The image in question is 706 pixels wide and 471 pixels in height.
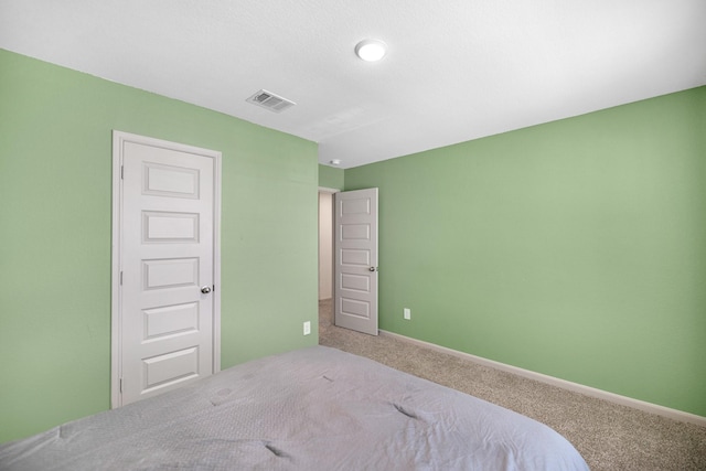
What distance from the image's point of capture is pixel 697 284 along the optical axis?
2.17m

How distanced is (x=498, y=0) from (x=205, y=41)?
157 cm

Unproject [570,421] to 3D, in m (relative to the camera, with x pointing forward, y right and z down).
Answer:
(2.20, 1.62, 1.39)

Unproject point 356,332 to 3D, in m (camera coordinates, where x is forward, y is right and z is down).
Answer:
(4.32, 0.06, 1.42)

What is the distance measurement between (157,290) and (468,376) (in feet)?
9.59

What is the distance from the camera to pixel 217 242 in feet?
8.64

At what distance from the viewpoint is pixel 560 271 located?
2.76 meters

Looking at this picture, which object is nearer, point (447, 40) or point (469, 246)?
point (447, 40)

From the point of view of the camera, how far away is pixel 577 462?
1070 millimetres

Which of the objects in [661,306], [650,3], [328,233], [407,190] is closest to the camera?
[650,3]

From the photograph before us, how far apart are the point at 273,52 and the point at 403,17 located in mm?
799

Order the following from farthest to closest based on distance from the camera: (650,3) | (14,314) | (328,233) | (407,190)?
1. (328,233)
2. (407,190)
3. (14,314)
4. (650,3)

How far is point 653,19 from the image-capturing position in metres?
1.53

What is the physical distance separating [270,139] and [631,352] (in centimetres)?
373

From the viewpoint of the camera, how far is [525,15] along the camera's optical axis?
1.51 meters

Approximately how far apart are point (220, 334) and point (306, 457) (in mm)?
1942

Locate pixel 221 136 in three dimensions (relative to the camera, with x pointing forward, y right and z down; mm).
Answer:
(2680, -1198, -902)

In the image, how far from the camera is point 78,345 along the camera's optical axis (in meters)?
1.97

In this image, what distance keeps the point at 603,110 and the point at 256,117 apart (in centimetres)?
308

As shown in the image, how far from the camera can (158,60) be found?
74.4 inches

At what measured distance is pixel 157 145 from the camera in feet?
7.60

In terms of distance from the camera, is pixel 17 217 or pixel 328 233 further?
pixel 328 233
